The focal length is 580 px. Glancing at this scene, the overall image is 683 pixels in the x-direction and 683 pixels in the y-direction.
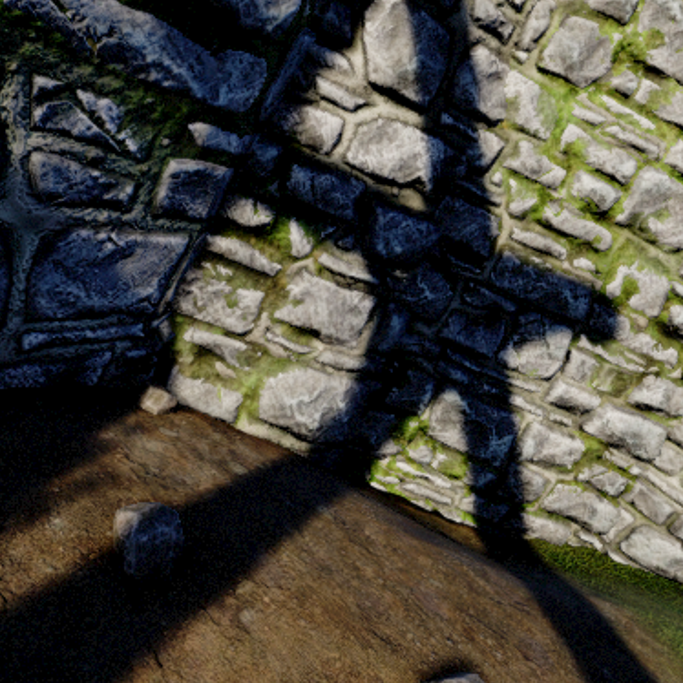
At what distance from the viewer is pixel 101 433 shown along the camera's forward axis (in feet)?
9.85

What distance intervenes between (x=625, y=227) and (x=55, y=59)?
3.85 m

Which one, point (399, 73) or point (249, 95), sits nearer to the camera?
point (249, 95)

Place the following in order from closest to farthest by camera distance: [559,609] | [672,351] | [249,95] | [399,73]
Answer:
[249,95]
[399,73]
[559,609]
[672,351]

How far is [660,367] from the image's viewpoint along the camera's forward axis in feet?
15.5

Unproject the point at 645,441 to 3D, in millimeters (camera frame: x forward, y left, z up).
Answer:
(4863, -2336, -732)

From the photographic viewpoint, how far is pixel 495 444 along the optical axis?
469cm

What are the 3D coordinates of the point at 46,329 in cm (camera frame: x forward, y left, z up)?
(290, 152, 7)

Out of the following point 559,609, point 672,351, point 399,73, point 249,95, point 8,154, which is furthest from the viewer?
point 672,351

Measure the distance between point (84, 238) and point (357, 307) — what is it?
1866 millimetres

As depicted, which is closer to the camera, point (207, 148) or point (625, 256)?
point (207, 148)

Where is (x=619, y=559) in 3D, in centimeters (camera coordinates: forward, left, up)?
(524, -225, -174)

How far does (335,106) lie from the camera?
3.47 metres

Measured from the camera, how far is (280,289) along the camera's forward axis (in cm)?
382

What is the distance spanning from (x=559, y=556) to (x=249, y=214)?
3.72 meters

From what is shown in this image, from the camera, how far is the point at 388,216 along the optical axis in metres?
3.78

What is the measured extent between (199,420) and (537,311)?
8.30ft

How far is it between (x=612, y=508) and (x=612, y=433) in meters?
0.73

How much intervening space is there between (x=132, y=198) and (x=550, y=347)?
313 cm

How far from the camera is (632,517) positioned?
5147mm

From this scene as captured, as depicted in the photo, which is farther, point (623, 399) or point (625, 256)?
point (623, 399)

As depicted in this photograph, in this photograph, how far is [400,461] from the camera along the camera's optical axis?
476cm

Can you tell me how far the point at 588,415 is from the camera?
188 inches
